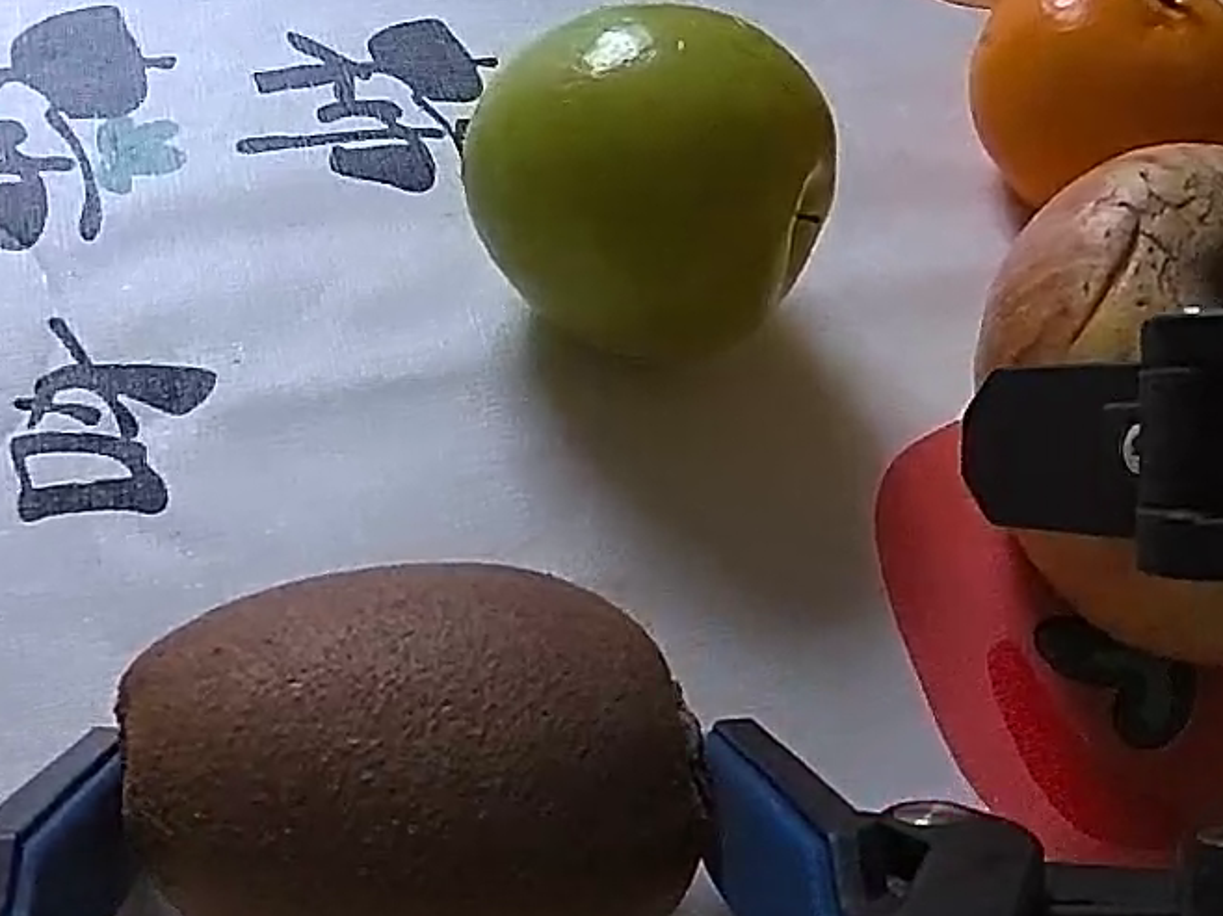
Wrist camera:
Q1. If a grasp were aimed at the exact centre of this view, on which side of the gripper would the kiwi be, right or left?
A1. left

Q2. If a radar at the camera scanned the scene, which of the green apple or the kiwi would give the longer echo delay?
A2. the green apple

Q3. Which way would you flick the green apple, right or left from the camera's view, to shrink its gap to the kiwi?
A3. left

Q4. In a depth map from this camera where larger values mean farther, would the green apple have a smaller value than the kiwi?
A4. no

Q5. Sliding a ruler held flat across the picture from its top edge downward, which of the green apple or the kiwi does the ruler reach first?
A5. the green apple

